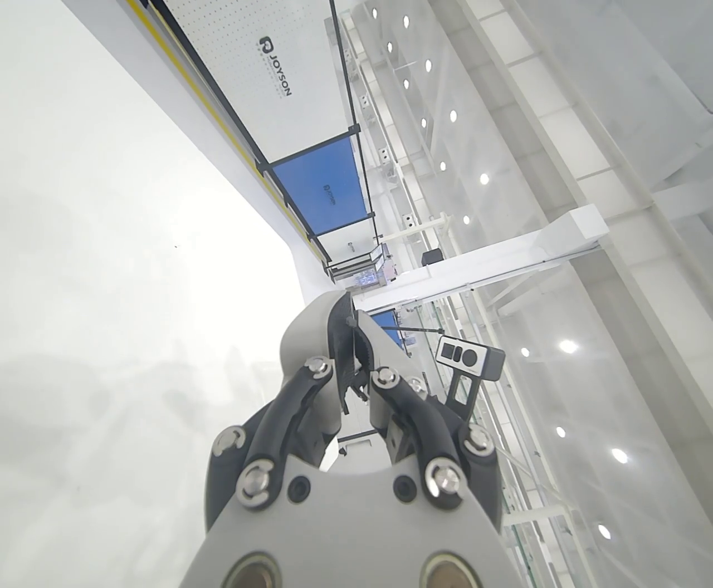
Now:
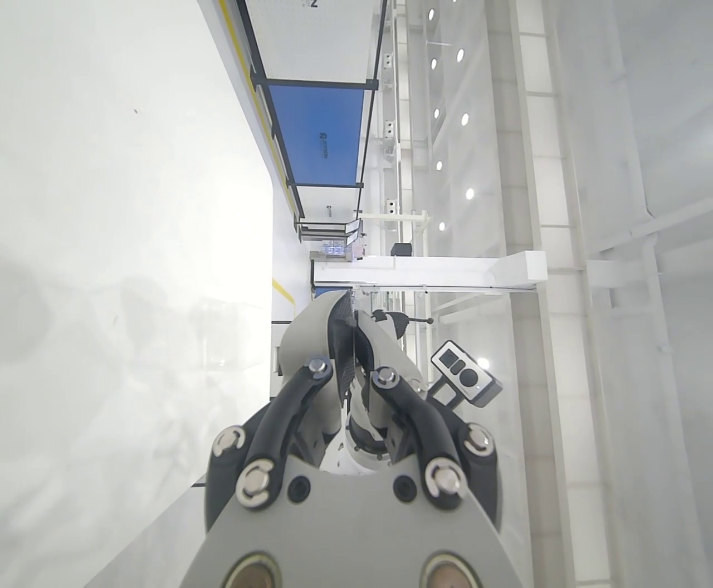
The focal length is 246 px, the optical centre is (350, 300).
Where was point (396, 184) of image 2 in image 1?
[407, 199]
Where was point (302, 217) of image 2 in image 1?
[329, 261]
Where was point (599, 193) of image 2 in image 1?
[633, 122]
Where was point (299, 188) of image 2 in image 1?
[320, 237]
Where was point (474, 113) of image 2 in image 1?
[460, 106]
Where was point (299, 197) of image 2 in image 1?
[322, 245]
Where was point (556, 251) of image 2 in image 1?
[607, 199]
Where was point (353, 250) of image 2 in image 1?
[385, 273]
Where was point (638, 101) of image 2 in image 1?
[636, 18]
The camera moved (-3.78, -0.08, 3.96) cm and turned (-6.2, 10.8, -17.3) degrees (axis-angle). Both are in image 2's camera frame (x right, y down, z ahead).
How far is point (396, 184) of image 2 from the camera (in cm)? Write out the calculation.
Same point in image 1: (407, 199)
Lens distortion: small
With the camera's turn undone = (407, 199) rotated by (6.2, -10.8, 17.3) degrees = (393, 186)
Parallax in x = 393 - 396 = -3 px, too small to triangulate
Estimated depth ~ 450.6 cm
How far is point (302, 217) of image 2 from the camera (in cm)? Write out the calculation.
Same point in image 1: (329, 261)
Lens distortion: small
With the camera's turn undone = (329, 261) rotated by (6.2, -10.8, 17.3) degrees = (298, 220)
Parallax in x = 298 - 302 = -4 px, too small to triangulate
Estimated depth ~ 297.1 cm
